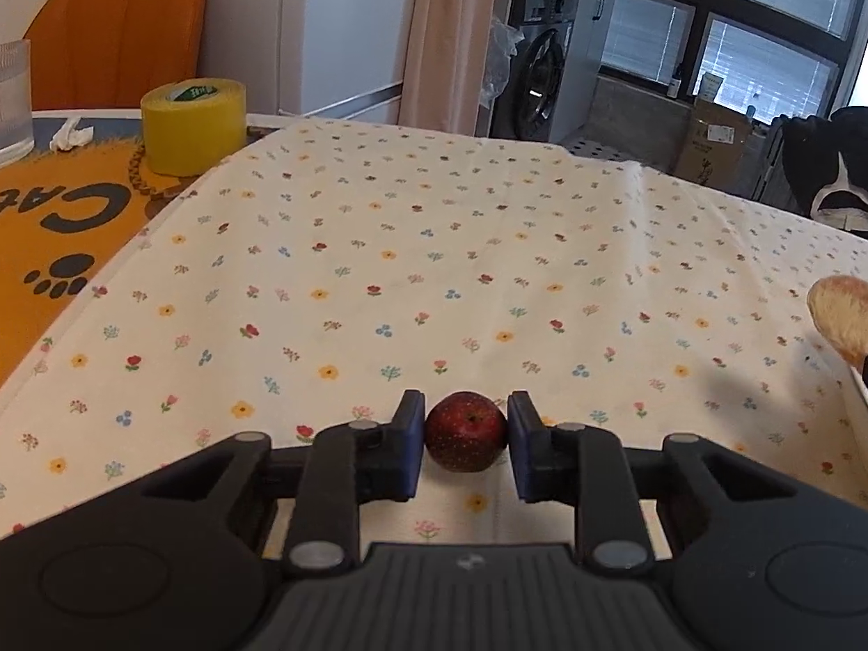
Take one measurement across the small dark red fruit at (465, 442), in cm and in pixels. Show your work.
Physical size ≈ 2.2 cm
Endpoints: (465, 391), (465, 471)
Size in the image = 471 - 391 = 80 px
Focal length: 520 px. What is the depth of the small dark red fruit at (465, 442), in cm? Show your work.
Distance = focal length × physical size / size in the image = 520 × 2.2 / 80 = 14.3 cm
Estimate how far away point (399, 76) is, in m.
1.046
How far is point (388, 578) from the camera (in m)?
0.055
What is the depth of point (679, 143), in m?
2.427
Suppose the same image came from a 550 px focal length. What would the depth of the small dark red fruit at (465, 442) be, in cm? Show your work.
Distance = focal length × physical size / size in the image = 550 × 2.2 / 80 = 15.1 cm
